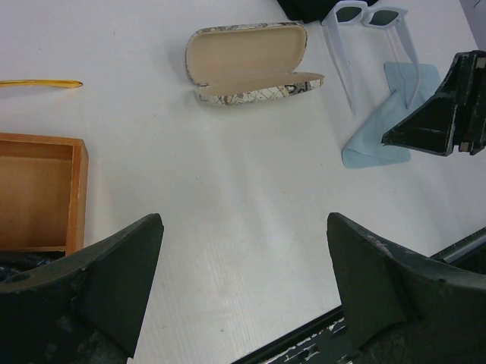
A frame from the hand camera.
Say how far the tool tip is from the wooden tray at (42, 168). About 21.5 cm.
Which is closer, the light blue cloth at (365, 151) or the case at (240, 64), to the gripper fingertips? closer: the case
Whether the black cloth at (306, 10) is to the gripper's right. Write 1 for yes and 0 for no. 1
What is the remaining forward travel for the fingers to reach the black cloth at (306, 10)? Roughly 35.6 cm ahead of the tips.
